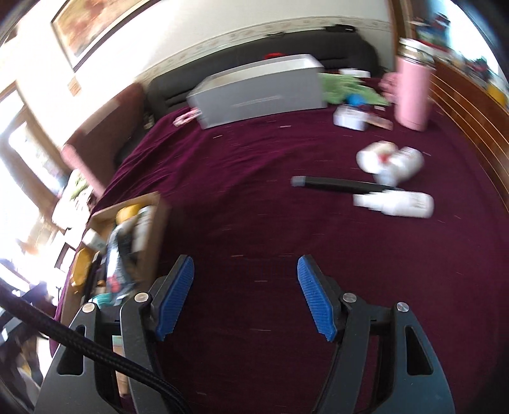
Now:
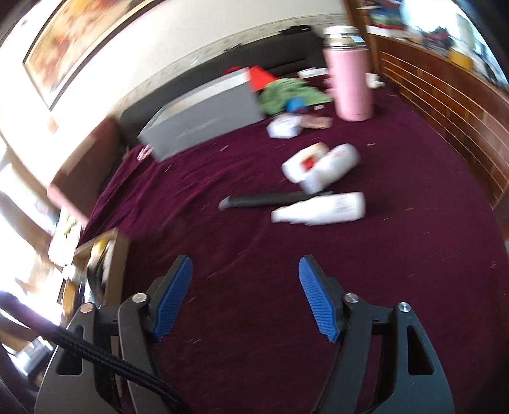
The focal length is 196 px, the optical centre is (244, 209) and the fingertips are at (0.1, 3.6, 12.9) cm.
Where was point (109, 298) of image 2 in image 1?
[142, 270]
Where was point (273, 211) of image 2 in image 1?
[354, 195]
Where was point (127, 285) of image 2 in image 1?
[165, 259]
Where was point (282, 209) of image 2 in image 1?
[362, 195]
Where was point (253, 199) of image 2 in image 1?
[331, 181]
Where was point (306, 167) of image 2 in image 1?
[381, 160]
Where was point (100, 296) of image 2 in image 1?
[130, 266]
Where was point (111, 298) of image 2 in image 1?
[145, 271]
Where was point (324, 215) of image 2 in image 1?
[400, 208]
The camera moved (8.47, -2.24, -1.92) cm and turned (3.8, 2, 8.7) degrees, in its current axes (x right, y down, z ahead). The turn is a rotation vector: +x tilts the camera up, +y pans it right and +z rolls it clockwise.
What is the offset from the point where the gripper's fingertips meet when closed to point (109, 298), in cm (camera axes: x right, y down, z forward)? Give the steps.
Match in image 1: (142, 270)
Lens distortion: too large to triangulate
Depth ≈ 22.4 cm
Right of the camera ≈ -20.8 cm
Down from the camera ≈ 13.7 cm
From the fingertips = (right, down, depth) − fingertips = (-20.8, 13.7, 22.4) − (0.1, 3.6, 12.9) = (-20.9, 10.1, 9.5) cm
Would the fingertips close on that exact spot? no
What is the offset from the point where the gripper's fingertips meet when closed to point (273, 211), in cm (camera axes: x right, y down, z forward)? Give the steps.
Match in image 1: (354, 195)
Lens distortion: too large to triangulate
Depth ≈ 24.5 cm
Right of the camera = (x − centre x) × depth ÷ focal length = (273 − 244) × 24.5 ÷ 196 = 3.6 cm
Down from the camera = (y − centre y) × depth ÷ focal length = (211 − 209) × 24.5 ÷ 196 = 0.2 cm
From the fingertips = (right, down, depth) − fingertips = (3.6, 0.2, 24.5) − (0.1, 3.6, 12.9) = (3.5, -3.4, 11.6) cm
Would the fingertips close on that exact spot? no
